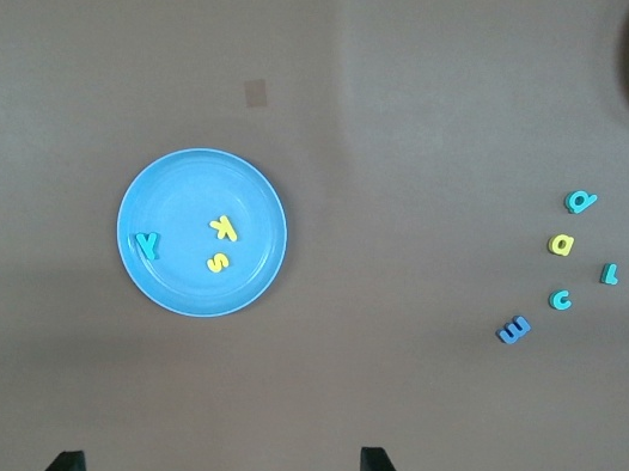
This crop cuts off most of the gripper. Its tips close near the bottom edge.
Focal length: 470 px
the letter located at [223, 226] alignment move from the tool axis (inches) ... left 1.1, up 3.7
lateral correction for the blue plate located at [199, 199] (inches) ... left 2.2
forward gap from the fingertips along the gripper's axis to the blue plate located at [199, 199] (inches) ... 15.8
